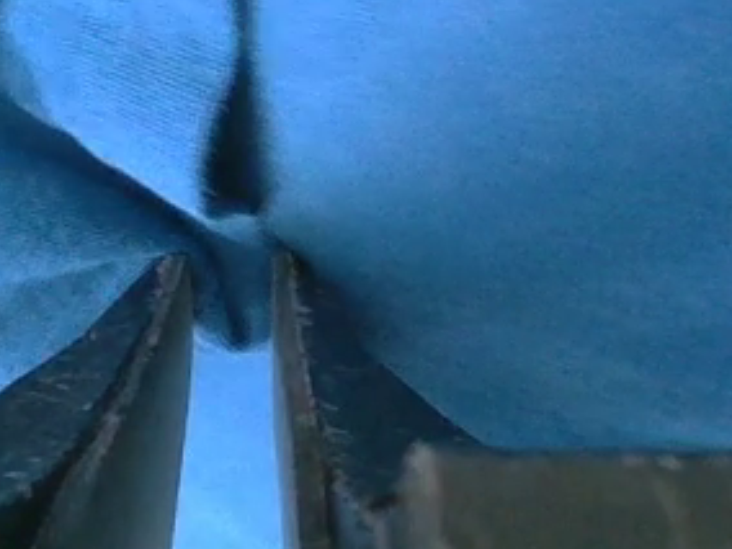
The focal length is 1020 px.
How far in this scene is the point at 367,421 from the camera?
8.9cm

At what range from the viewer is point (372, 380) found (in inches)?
3.93

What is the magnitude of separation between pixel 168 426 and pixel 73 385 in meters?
0.040

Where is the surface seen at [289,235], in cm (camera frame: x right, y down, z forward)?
(-1.1, -0.6, 14.9)

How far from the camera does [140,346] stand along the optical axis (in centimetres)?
11.4

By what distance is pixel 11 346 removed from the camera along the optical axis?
0.599 feet

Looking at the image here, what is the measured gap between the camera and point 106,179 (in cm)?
16.2

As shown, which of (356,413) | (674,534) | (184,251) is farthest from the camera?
(184,251)

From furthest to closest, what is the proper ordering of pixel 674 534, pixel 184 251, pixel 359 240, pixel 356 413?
pixel 184 251, pixel 359 240, pixel 356 413, pixel 674 534

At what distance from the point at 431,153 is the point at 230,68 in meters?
0.030

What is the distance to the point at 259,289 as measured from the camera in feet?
0.526

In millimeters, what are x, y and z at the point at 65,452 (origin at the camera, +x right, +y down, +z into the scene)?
(-24, 14, 81)

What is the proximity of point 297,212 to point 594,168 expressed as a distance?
4.6cm

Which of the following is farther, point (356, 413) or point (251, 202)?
point (251, 202)

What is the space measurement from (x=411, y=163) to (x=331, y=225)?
0.064 feet

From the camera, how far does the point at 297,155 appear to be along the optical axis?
13.8 centimetres

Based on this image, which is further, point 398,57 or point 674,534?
point 398,57

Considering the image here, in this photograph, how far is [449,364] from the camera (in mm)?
147

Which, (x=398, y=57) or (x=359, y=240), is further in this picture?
(x=359, y=240)

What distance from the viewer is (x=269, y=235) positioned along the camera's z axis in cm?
15.1

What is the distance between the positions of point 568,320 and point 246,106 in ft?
0.167

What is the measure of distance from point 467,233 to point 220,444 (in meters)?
0.079

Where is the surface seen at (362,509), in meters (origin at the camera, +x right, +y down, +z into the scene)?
(0.000, 0.014, 0.062)
